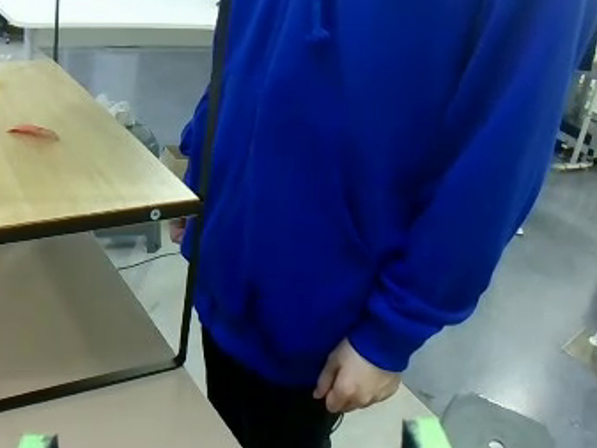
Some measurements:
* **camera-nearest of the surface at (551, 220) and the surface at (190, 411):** surface at (190, 411)
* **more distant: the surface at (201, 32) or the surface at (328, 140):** surface at (201, 32)
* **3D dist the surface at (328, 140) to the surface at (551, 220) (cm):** 303
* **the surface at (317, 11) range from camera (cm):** 48
